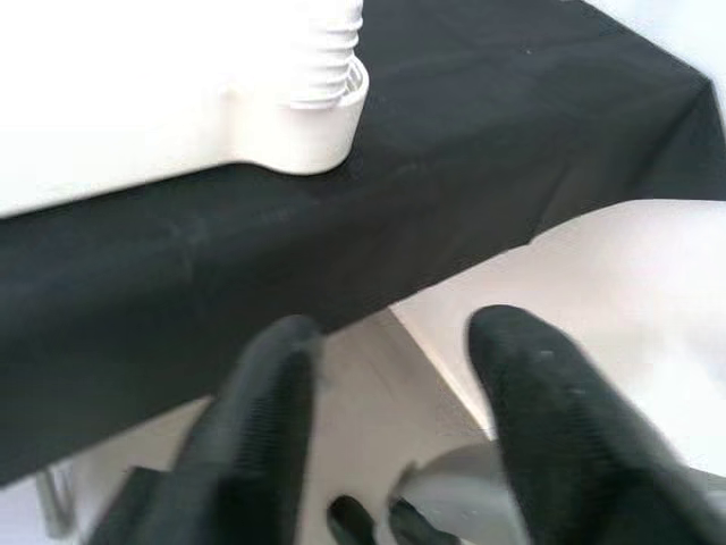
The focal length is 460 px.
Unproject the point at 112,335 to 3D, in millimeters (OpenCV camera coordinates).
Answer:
(-120, 30, 216)

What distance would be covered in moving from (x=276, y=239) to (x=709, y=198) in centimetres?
44.7

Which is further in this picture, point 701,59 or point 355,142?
point 701,59

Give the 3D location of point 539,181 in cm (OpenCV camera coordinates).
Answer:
(13.4, -7.1, 37.1)

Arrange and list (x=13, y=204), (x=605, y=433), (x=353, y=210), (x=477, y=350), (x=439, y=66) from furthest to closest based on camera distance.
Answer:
(x=439, y=66) > (x=353, y=210) > (x=13, y=204) > (x=477, y=350) > (x=605, y=433)

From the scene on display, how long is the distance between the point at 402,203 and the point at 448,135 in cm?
6.5

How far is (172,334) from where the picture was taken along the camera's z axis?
0.239m

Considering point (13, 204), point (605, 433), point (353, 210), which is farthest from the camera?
point (353, 210)

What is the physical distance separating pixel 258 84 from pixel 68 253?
106 millimetres

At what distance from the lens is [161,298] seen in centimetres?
21.7

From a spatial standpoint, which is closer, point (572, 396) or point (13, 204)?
point (572, 396)

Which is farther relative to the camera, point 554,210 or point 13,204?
point 554,210

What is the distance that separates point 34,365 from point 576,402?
0.222 m

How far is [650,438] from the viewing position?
61 millimetres

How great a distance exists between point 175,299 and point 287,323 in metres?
0.152

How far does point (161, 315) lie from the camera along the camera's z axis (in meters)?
0.225

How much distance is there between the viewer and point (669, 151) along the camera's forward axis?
0.461 meters

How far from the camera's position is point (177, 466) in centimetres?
6.1

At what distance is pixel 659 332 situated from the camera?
0.571 meters

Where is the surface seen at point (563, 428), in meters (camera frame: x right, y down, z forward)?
(0.028, 0.023, 0.068)

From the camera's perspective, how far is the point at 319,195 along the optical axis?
25.2 centimetres

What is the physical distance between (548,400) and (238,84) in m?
0.189

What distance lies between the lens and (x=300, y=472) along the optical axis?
78 mm
